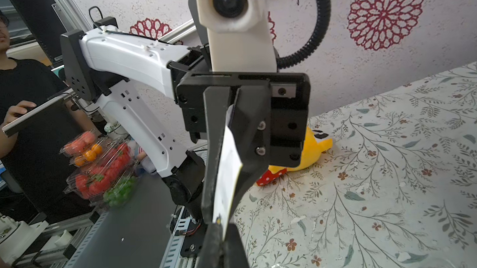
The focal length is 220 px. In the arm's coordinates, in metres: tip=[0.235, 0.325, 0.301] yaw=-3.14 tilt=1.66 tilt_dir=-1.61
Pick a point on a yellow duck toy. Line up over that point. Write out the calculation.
Yellow duck toy: pixel (317, 143)
Going straight down, the gripper lands at: (224, 238)
Offset right in the picture ~ 0.114 m
Offset up in the picture ~ 0.342 m
Picture right, in the arm's axes = (cos(yaw), sin(yaw)) = (cos(-3.14), sin(-3.14)) = (-1.000, -0.002)
Picture up, in the arm's axes = (-sin(yaw), cos(yaw)) = (0.002, -1.000)
Move = offset right * picture right + offset up * picture up = 0.114 * (-1.000, -0.002) + 0.342 * (0.002, -1.000) = (-0.113, -0.342) m
New position = tip + move = (0.235, 0.325) + (-0.113, -0.342) = (0.122, -0.017) m
Distance to move = sqrt((-0.113)**2 + (-0.342)**2) = 0.360 m
Lined up to begin with (within 0.02 m)? 0.360 >= 0.02, so no
